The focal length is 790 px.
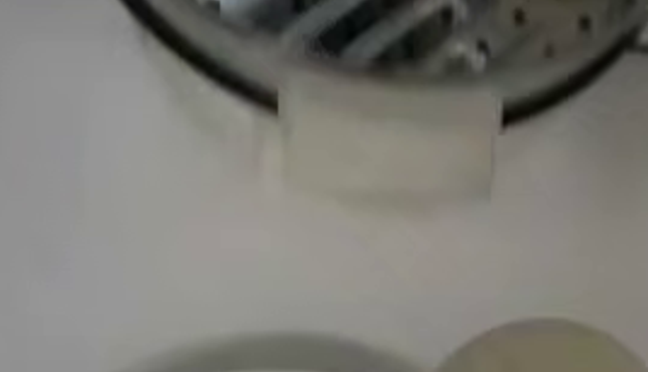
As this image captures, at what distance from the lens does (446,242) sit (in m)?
0.497

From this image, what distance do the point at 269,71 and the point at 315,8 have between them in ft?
0.226

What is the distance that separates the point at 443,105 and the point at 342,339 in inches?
8.45

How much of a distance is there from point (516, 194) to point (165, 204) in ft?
0.706

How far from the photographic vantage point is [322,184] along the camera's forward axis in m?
0.315

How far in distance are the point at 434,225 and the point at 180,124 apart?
16.5cm

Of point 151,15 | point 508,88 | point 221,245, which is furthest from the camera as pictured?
point 221,245

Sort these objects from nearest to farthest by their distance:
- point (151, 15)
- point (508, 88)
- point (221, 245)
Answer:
point (508, 88)
point (151, 15)
point (221, 245)

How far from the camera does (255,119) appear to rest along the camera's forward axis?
517mm

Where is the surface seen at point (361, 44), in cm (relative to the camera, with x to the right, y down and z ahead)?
(1.9, -6.4, 37.3)

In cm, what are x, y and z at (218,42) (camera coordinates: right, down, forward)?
(-3.8, -5.4, 32.8)

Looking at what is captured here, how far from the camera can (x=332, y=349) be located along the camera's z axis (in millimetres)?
479

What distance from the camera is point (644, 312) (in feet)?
1.595

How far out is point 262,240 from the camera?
496mm

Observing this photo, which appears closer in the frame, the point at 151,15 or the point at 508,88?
the point at 508,88

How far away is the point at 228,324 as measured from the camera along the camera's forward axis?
48.2cm

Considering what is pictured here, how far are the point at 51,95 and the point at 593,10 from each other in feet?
1.049

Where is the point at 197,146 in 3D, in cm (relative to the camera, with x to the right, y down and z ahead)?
(-7.3, -2.2, 51.1)

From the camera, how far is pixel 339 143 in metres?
0.312

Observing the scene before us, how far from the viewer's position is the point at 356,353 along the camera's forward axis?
0.478 m

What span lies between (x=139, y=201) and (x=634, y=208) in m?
0.312
